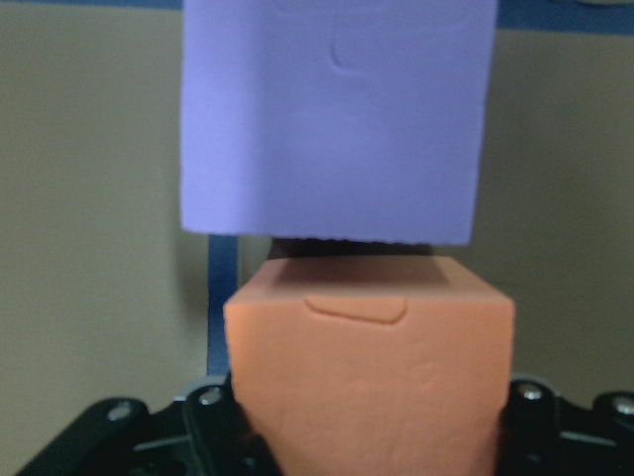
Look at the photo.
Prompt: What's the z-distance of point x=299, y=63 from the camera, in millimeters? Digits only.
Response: 87

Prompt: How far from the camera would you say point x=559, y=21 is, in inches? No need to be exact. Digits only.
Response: 6

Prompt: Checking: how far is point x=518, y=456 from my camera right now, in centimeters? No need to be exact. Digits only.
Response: 8

